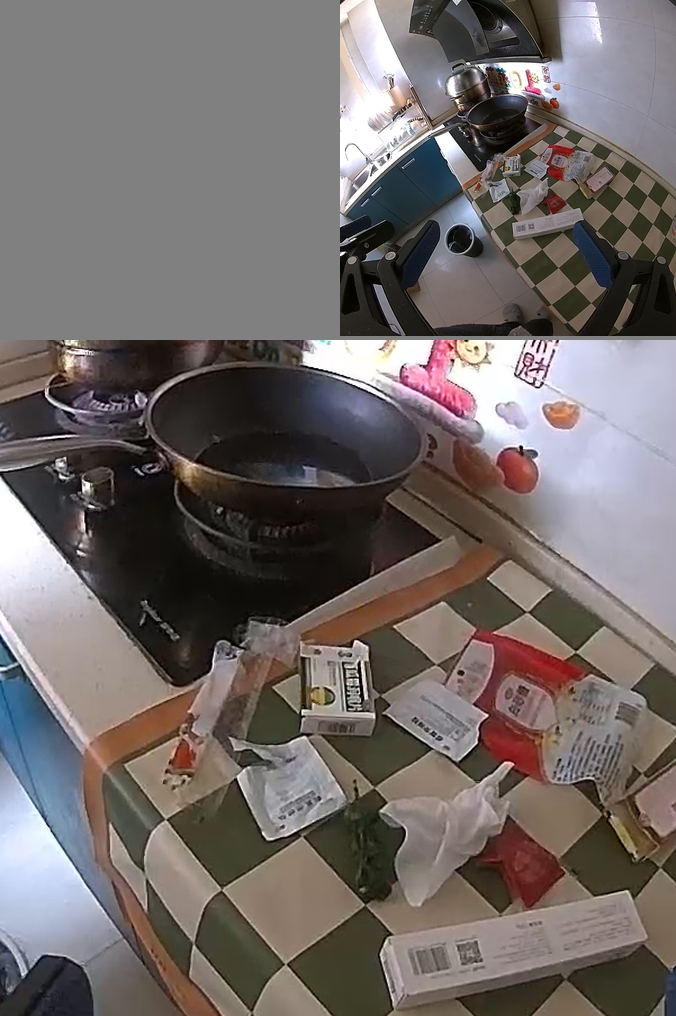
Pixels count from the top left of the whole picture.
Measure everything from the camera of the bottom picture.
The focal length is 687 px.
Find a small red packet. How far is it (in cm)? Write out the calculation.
Pixel: (525, 865)
Endpoints: (494, 838), (549, 892)
Apparent span = √((549 - 494)² + (892 - 838)²) = 77 px
Real span ≈ 6.5 cm
Distance = focal length · real span / apparent span = 687 · 6.5 / 77 = 58.0 cm
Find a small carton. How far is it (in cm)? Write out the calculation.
Pixel: (337, 691)
Endpoints: (300, 688), (372, 688)
Apparent span = 372 - 300 = 72 px
Real span ≈ 6.5 cm
Distance = focal length · real span / apparent span = 687 · 6.5 / 72 = 62.0 cm
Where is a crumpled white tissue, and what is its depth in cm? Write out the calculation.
Pixel: (446, 832)
Endpoints: (397, 856), (504, 822)
Apparent span = √((504 - 397)² + (856 - 822)²) = 112 px
Real span ≈ 8.9 cm
Distance = focal length · real span / apparent span = 687 · 8.9 / 112 = 54.6 cm
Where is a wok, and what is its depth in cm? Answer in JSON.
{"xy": [284, 443], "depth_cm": 77.0}
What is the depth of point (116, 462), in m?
0.776
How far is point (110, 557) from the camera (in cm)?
69.1
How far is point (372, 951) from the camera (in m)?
0.492
